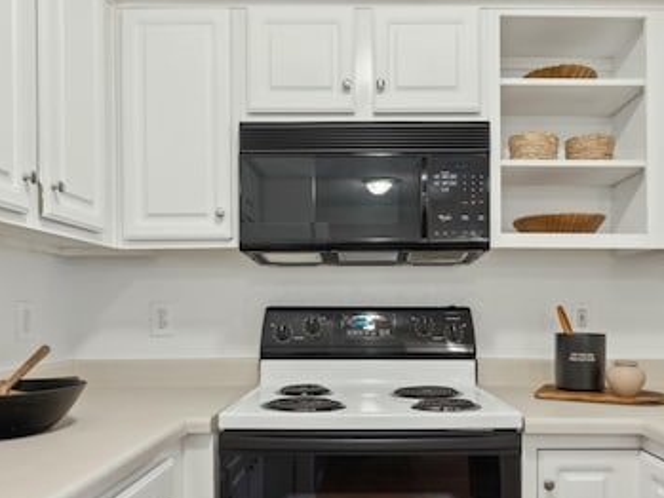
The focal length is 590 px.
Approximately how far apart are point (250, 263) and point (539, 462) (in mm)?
1245

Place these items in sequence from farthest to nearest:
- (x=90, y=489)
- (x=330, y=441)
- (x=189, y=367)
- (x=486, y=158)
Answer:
(x=189, y=367) > (x=486, y=158) > (x=330, y=441) > (x=90, y=489)

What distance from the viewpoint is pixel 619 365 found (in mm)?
1813

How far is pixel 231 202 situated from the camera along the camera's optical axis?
192 cm

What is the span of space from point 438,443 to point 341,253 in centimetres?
73

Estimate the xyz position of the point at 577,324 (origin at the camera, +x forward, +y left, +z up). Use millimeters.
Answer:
(2163, -921, -284)

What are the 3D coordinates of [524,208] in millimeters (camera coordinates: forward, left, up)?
(2220, -723, 148)

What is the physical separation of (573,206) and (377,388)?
1.01m

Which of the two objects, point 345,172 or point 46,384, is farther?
point 345,172

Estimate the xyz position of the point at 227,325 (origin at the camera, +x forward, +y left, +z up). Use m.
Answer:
(2.23, 0.39, -0.30)

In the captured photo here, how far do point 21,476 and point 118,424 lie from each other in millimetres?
453

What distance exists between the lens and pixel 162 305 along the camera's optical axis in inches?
88.6

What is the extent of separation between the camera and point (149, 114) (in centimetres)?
196

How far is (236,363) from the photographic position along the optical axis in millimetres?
2189

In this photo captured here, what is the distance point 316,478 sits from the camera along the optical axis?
150cm

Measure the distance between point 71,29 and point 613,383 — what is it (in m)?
1.88

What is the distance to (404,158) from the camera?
1.87 meters

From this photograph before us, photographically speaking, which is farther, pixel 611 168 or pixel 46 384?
pixel 611 168

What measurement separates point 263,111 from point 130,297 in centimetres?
88

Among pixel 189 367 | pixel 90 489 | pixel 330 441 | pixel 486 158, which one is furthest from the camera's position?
pixel 189 367

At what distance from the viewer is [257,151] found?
1901 millimetres

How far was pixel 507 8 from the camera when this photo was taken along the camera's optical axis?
1.95m
